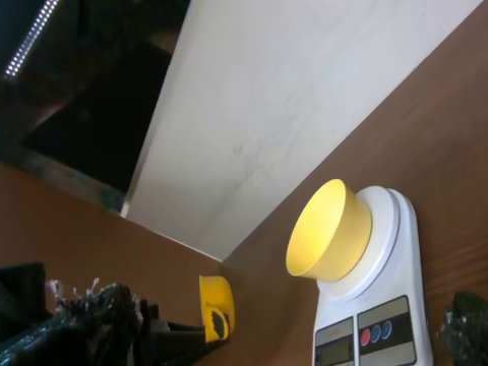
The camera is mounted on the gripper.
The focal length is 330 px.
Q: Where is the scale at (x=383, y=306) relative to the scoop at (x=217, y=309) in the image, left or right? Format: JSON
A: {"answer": "right"}
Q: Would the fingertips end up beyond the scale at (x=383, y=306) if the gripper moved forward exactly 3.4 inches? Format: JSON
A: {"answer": false}
